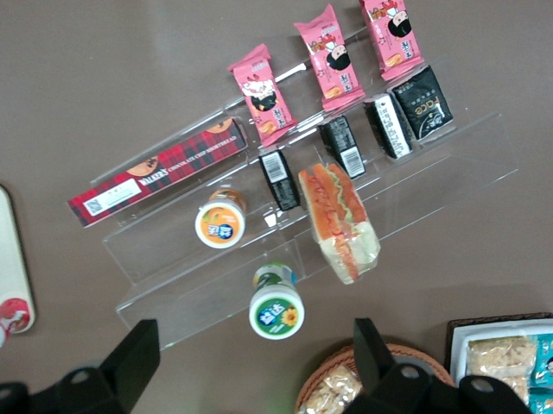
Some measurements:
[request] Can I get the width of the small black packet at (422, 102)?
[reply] Approximately 5.0 centimeters.
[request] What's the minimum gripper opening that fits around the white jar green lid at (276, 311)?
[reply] Probably around 4.9 centimeters.
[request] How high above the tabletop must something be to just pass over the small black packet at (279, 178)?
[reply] It reaches 14.6 centimeters.
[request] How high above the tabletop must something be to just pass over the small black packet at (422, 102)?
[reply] Its top is 12.3 centimeters up.
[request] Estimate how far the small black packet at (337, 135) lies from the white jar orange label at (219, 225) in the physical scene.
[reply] 16.8 centimeters or so.
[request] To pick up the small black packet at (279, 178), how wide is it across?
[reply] I'd say 2.9 centimeters.
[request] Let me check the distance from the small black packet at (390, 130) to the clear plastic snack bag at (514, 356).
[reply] Somewhere around 49.3 centimeters.
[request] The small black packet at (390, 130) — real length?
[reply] It measures roughly 7.6 centimeters.
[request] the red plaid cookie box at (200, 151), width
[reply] Just about 4.0 centimeters.
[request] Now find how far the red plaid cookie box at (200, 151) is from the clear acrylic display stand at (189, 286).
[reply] Around 20.1 centimeters, point to point.
